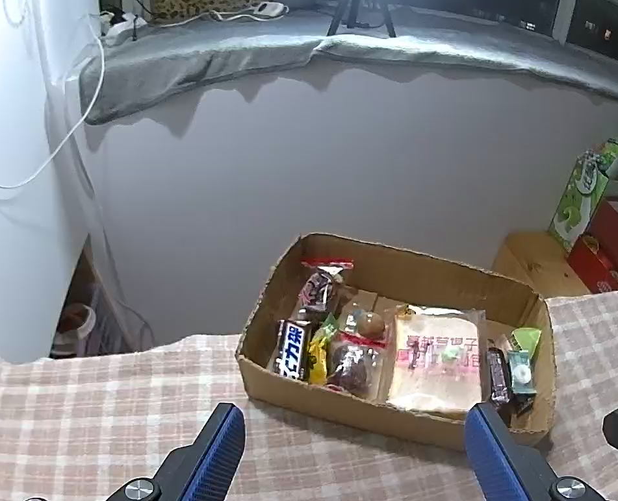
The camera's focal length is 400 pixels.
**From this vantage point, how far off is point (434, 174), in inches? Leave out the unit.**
31.3

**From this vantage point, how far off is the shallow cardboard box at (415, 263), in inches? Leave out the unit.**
15.5

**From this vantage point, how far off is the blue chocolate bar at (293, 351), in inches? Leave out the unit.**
13.4

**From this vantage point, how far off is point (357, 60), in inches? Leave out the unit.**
24.6

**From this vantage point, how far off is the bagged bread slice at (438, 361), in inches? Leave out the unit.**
12.6

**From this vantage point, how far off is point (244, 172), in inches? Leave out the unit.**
29.0

